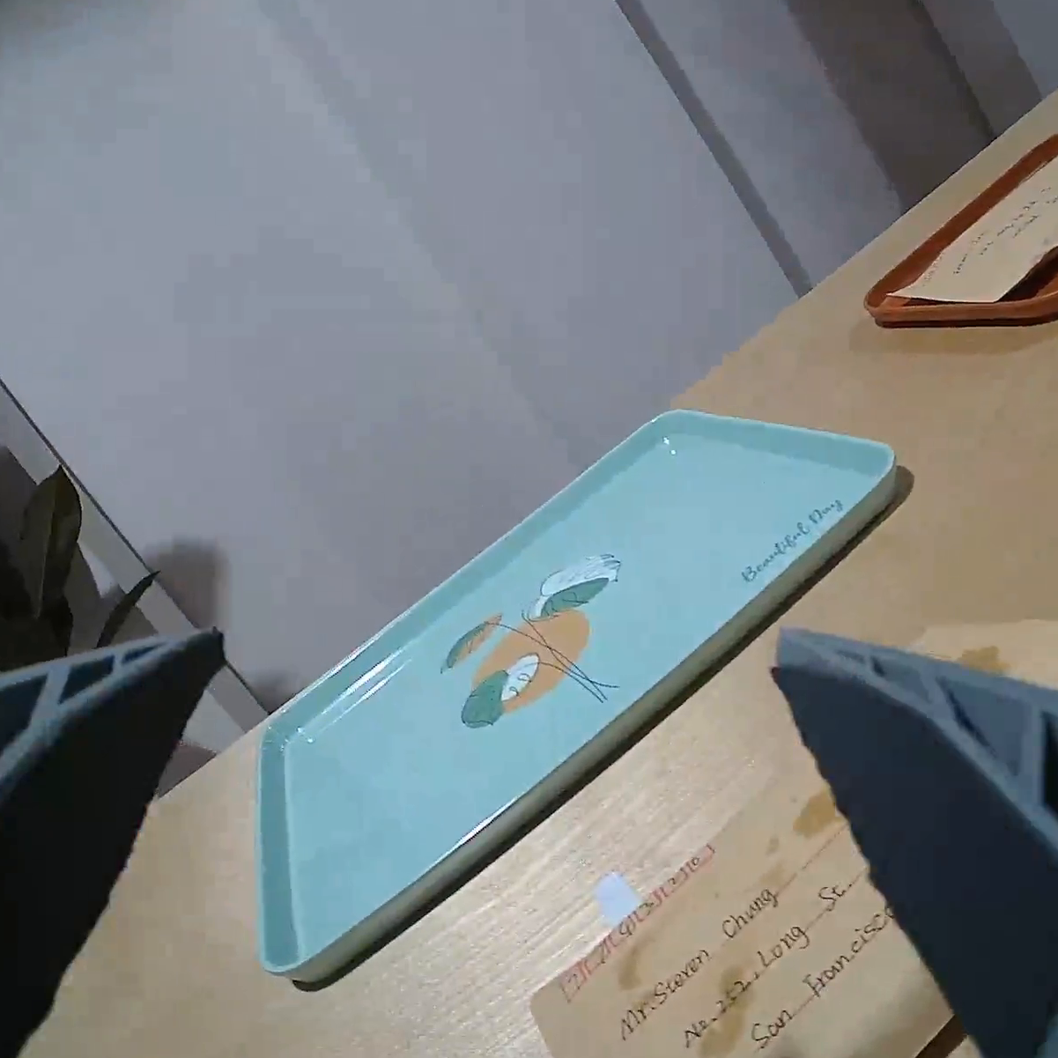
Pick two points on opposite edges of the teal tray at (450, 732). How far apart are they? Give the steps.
Actual size ~ 34.7 cm
Opposite edges: (259, 883), (829, 433)
Apparent size = sqrt((829 - 259)**2 + (883 - 433)**2) = 726 px
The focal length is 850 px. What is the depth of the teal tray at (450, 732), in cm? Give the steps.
Depth = focal length * actual size / apparent size = 850 * 34.7 / 726 = 40.6 cm
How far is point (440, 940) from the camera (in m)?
0.297
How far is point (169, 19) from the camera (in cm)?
150.2
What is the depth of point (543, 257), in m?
1.533
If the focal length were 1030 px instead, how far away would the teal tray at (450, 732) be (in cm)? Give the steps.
Depth = focal length * actual size / apparent size = 1030 * 34.7 / 726 = 49.2 cm
